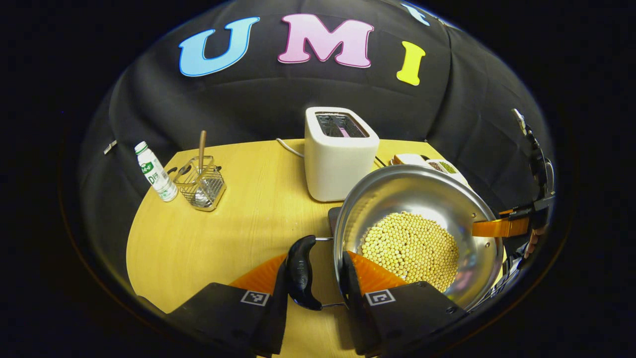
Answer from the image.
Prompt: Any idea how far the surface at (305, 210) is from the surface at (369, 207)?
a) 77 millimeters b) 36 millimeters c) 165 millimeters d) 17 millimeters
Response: c)

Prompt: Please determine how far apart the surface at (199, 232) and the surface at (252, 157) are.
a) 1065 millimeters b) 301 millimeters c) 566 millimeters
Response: b)

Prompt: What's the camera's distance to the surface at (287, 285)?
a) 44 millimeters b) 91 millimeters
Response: b)

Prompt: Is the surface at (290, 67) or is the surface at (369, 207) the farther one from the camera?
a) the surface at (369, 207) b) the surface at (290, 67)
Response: b)

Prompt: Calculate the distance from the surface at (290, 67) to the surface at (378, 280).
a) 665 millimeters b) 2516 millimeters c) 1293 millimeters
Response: a)

